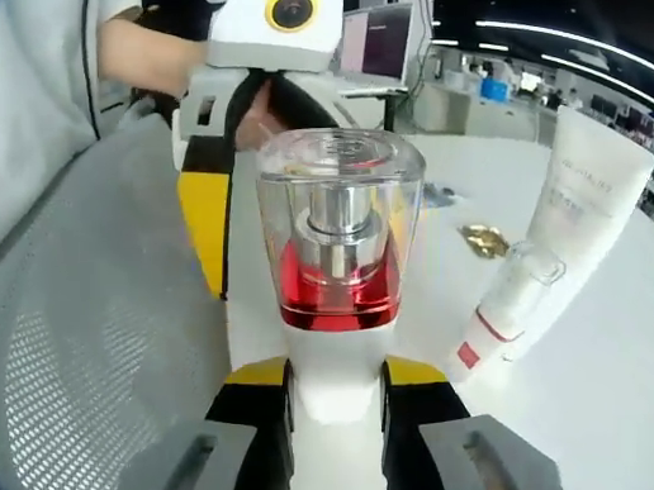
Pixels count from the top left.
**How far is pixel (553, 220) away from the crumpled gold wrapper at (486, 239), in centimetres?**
The direct distance between pixel (553, 220) and the crumpled gold wrapper at (486, 239) works out to 21.7 cm.

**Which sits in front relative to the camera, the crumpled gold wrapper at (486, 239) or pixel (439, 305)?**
Of the crumpled gold wrapper at (486, 239) and pixel (439, 305), the lower depth value goes to pixel (439, 305).

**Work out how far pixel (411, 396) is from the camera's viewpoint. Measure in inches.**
From where the picture was taken, pixel (411, 396) is about 3.0 in away.

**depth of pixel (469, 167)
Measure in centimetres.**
The distance from the camera to pixel (469, 167) is 50.0 cm.

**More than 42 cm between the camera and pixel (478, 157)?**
Yes.

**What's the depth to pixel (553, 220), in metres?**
Pixel (553, 220) is at a depth of 0.100 m.

